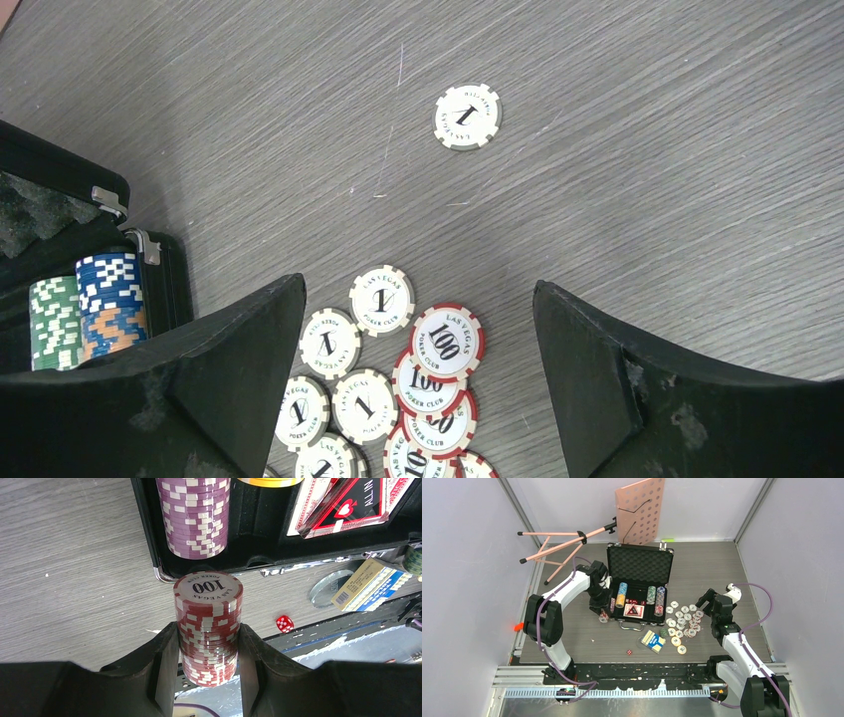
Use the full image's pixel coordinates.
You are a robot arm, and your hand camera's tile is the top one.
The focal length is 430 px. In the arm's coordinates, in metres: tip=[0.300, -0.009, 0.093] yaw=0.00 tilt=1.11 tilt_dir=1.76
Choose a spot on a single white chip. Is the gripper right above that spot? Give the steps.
Single white chip: at (467, 116)
Spot straight below the gripper: (474, 301)
Offset right in the picture ≈ 0.000 m
Offset up in the picture ≈ 0.101 m
Picture right, in the arm's axes = (cos(yaw), sin(yaw)) = (cos(0.00), sin(0.00)) = (1.000, 0.000)
Picture up, in the arm's axes = (-sin(yaw), cos(yaw)) = (0.000, 1.000)
Move = offset right × picture right + offset up × picture up = 0.000 × (1.000, 0.000) + 0.101 × (0.000, 1.000) = (0.000, 0.101) m
Goal = tip + move = (0.300, -0.009) + (0.000, 0.101) = (0.300, 0.092) m
Distance to move = √(0.000² + 0.101²) = 0.101 m
Lined up (within 0.02 m)? 0.101 ≥ 0.02, so no
